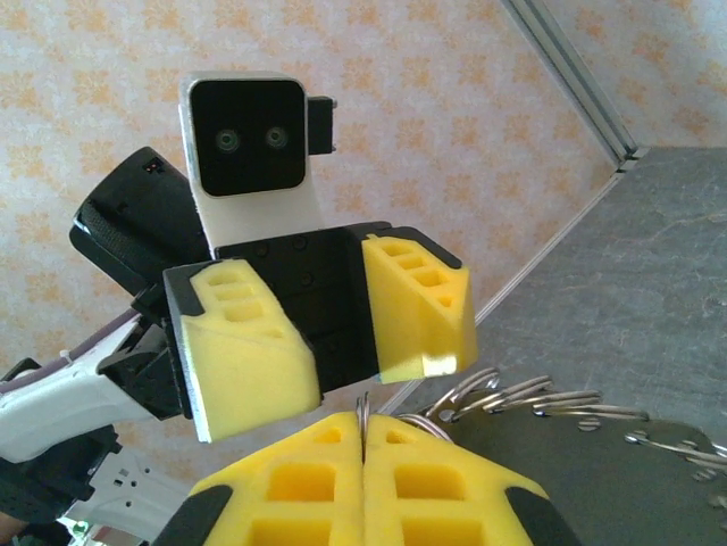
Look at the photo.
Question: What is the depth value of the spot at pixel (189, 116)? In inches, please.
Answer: 6.1 inches

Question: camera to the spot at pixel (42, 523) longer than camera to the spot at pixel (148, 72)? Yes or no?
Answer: No

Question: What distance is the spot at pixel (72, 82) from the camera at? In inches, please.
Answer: 23.9 inches

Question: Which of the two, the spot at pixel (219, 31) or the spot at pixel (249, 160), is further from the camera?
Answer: The spot at pixel (219, 31)

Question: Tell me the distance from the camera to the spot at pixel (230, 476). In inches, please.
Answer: 2.6 inches

